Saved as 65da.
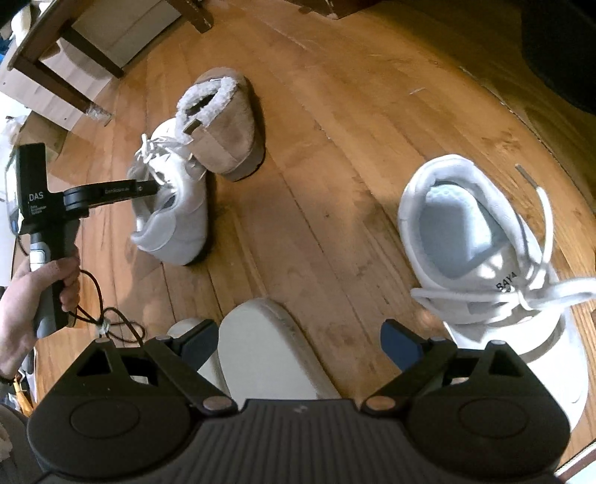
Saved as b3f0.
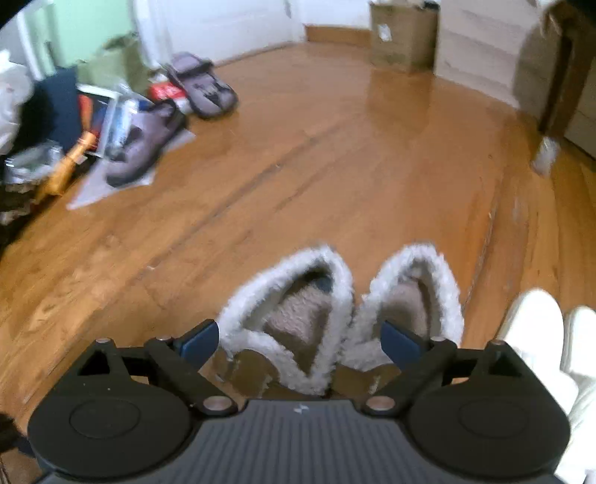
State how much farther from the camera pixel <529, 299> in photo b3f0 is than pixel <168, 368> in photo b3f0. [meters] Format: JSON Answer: {"value_m": 0.168}
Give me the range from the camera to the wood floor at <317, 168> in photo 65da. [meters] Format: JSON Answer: {"value_m": 0.299}
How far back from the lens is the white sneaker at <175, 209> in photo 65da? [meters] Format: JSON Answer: {"value_m": 0.282}
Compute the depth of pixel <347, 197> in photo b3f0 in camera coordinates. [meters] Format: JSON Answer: {"value_m": 0.370}
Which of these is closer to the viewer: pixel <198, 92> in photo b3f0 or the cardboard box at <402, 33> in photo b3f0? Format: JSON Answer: {"value": "pixel <198, 92> in photo b3f0"}
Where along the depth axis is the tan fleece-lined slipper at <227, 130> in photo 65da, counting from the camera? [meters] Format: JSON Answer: {"value_m": 0.289}
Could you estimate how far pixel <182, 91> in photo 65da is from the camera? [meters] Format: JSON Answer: {"value_m": 0.474}
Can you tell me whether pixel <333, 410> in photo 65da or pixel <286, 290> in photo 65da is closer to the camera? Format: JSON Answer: {"value": "pixel <333, 410> in photo 65da"}
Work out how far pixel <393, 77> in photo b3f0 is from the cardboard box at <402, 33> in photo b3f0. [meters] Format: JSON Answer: {"value_m": 0.190}
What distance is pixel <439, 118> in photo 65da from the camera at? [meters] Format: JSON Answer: {"value_m": 0.255}
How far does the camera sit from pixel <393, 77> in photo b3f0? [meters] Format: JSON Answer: {"value_m": 0.733}
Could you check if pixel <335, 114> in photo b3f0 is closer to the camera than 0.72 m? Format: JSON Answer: {"value": true}
